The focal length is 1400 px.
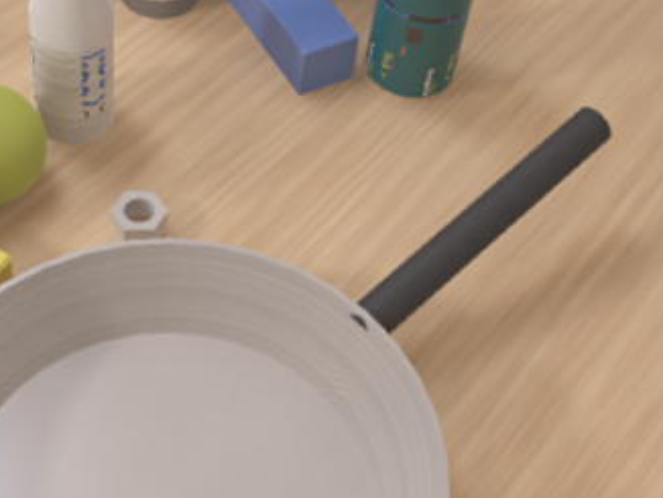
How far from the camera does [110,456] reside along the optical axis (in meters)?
0.641

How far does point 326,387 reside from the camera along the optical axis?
26.45 inches

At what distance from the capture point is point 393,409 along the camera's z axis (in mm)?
644

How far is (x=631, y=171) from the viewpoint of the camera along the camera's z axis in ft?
2.609

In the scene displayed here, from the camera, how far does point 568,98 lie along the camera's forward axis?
0.826 metres

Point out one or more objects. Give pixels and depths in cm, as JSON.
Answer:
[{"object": "nut", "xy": [139, 208], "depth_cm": 73.0}]

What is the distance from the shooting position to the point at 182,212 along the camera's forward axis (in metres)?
0.739
